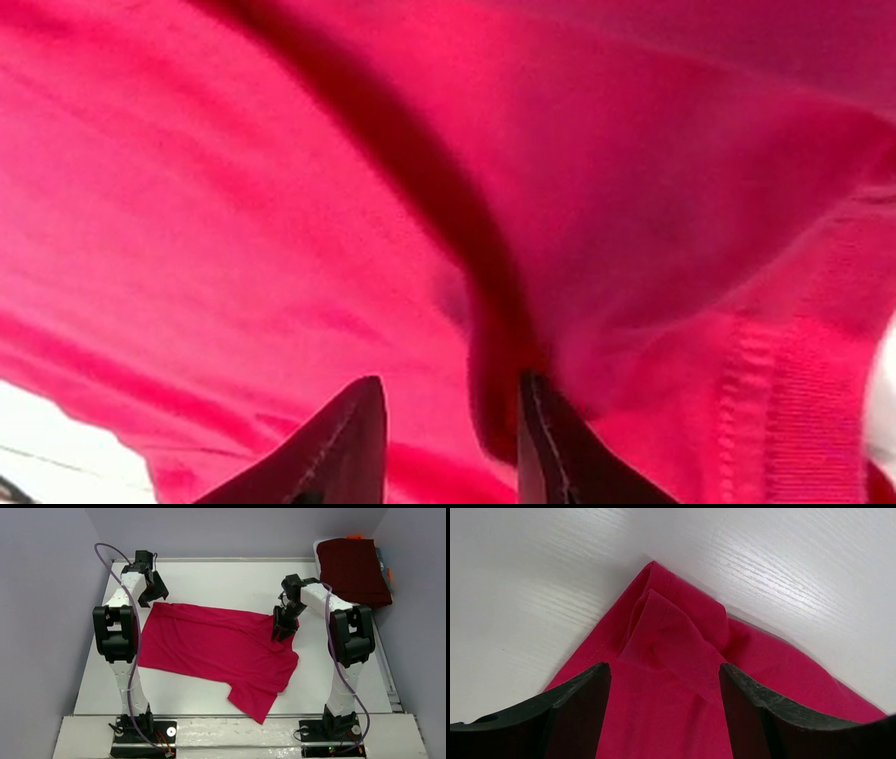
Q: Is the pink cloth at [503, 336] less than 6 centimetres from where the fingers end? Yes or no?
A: Yes
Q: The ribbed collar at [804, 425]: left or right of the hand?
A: Right
